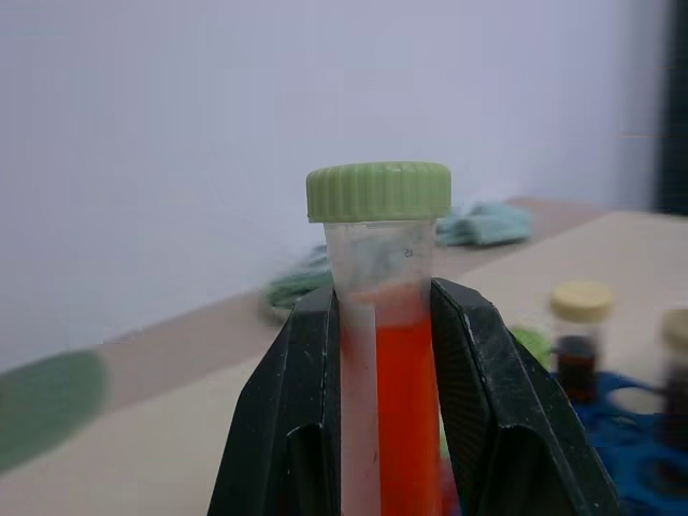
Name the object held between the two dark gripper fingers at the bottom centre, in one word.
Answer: Tube
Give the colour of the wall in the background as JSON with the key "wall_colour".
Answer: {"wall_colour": "white"}
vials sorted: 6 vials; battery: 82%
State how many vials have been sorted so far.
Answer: 6 vials
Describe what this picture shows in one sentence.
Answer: A black gripper holds a clear capped container of red-orange liquid, with more capped containers in a blue holder and some bluish-green cloth blurred behind it.
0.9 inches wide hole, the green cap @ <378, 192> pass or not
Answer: yes
